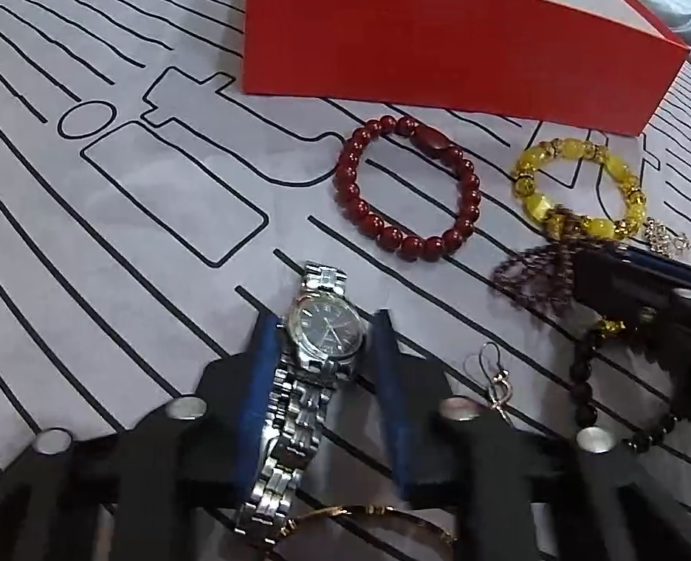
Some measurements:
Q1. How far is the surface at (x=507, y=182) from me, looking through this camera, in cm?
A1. 18.1

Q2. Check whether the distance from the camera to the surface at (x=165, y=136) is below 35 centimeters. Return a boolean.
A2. true

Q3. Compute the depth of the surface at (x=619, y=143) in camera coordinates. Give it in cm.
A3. 21.5

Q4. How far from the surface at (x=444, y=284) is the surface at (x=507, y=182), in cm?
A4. 6.3

